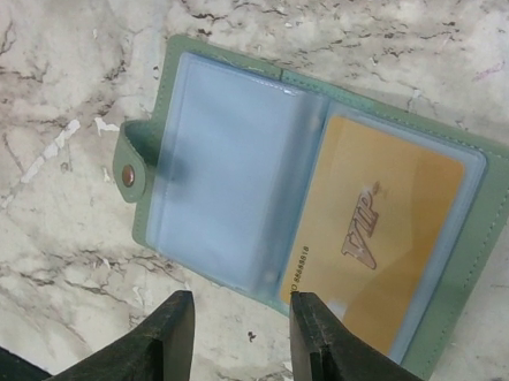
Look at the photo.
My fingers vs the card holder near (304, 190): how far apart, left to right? Maybe 2.3 cm right.
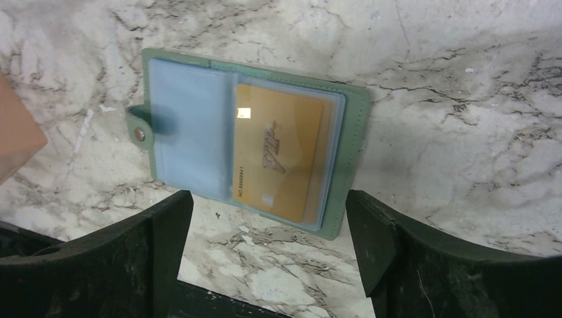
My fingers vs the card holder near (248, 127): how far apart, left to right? Maybe 1.4 cm left.
